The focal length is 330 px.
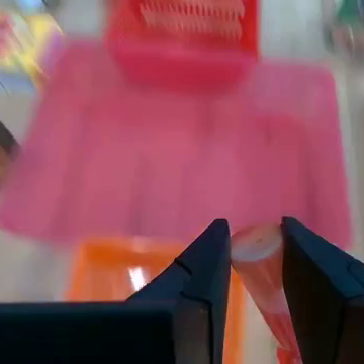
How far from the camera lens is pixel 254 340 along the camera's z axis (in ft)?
0.84

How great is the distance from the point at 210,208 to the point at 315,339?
236 mm

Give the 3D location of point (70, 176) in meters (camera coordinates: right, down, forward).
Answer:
(-0.103, -0.005, 0.326)

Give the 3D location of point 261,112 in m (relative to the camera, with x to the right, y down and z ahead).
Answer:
(0.087, -0.076, 0.351)

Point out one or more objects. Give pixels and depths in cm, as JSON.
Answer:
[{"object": "orange tray", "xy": [125, 271], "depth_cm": 24.3}, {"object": "red basket", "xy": [181, 28], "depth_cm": 40.3}, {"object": "big pink tray", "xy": [181, 151], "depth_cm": 33.4}, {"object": "little red tube", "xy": [262, 265], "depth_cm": 9.4}]

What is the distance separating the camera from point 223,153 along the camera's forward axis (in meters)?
0.33

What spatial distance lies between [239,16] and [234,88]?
0.348 ft

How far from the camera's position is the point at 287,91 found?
12.69 inches

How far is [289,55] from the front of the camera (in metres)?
0.39

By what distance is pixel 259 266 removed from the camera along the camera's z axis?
0.310ft

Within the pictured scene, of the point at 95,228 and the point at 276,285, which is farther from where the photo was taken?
the point at 95,228

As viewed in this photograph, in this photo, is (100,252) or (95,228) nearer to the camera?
(100,252)

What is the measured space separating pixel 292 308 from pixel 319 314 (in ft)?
0.06

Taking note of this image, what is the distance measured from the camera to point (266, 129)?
0.34m

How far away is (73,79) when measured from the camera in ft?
1.05

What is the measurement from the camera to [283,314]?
0.329 ft

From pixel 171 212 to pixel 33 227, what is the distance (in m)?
0.11

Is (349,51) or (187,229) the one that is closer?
(187,229)
